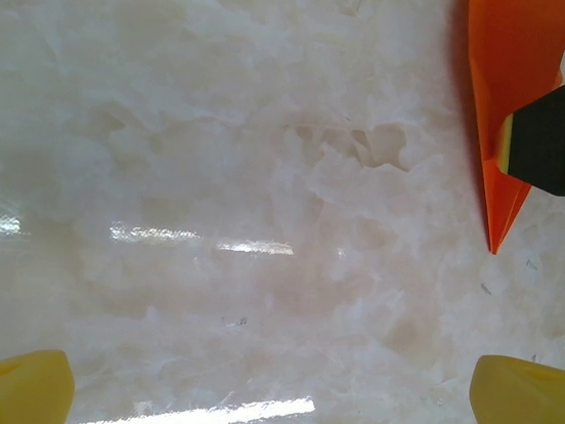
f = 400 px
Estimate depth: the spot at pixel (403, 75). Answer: 0.248 m.
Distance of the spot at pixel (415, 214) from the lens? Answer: 0.251 m.
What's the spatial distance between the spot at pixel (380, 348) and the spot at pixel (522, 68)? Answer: 0.197 m.
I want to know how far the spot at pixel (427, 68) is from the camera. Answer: 0.257 m.
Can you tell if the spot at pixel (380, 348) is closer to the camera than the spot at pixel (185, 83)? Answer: No.
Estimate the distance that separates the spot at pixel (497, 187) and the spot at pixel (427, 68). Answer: 0.092 m.
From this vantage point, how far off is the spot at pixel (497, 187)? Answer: 0.272 m.
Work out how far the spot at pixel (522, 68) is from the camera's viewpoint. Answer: 0.261 m.
